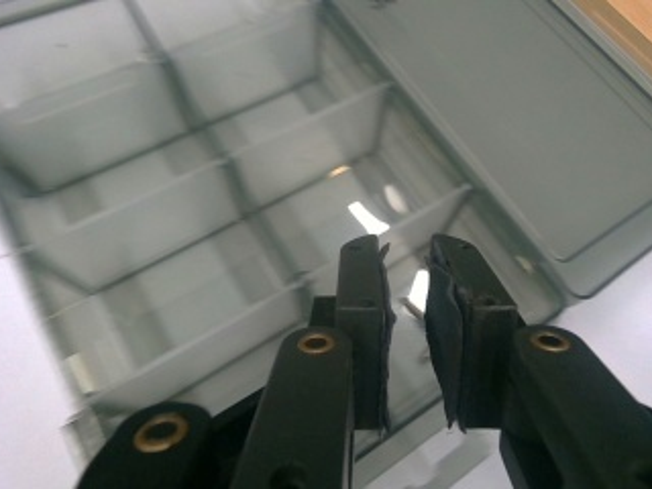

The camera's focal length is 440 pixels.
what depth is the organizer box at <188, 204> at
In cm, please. 15.4
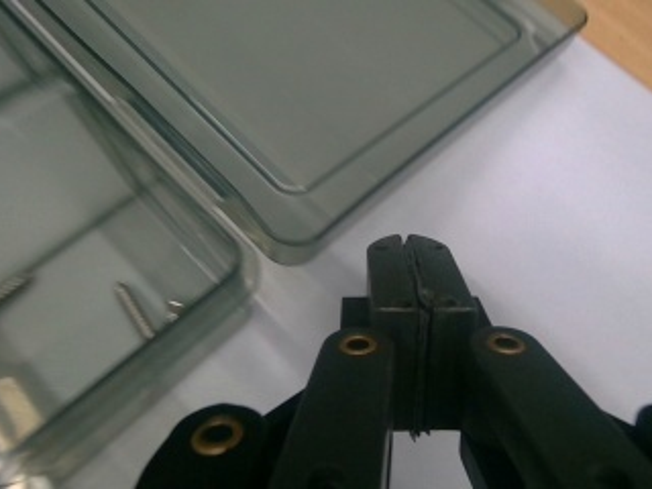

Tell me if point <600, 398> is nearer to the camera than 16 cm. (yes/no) Yes.
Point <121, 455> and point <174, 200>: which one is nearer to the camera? point <121, 455>
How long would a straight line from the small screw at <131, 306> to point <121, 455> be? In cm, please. 3.4
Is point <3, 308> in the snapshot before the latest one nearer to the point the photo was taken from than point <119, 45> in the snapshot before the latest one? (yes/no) Yes.
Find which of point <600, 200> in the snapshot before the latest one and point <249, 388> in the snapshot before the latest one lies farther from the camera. point <600, 200> in the snapshot before the latest one
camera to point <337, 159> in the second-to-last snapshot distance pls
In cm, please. 18.3
